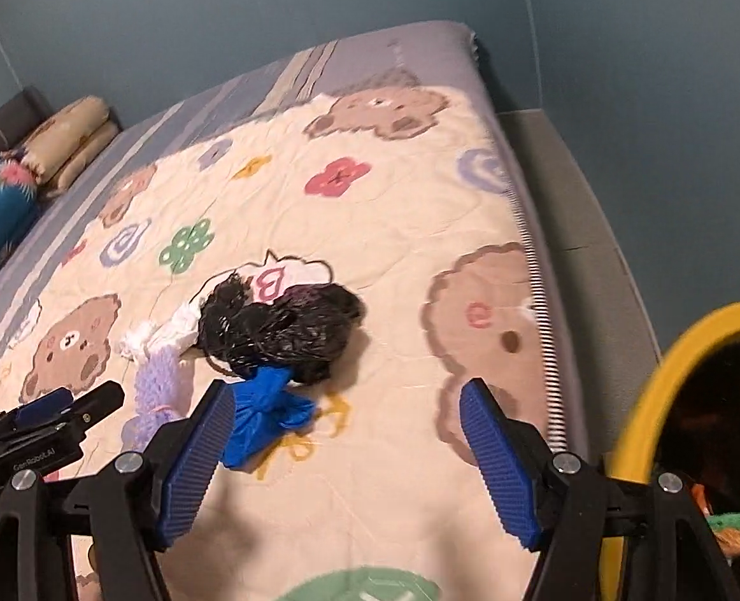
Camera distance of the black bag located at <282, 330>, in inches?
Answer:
I'd estimate 10.9 inches.
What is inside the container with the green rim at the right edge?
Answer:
The rim is yellow, not green; the contents are mostly hidden.
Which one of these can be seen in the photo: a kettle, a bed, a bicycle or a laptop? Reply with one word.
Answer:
Bed
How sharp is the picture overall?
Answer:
It is slightly soft and grainy, but the main things are easy to make out.
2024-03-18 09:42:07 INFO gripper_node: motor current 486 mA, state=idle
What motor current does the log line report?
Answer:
486 mA
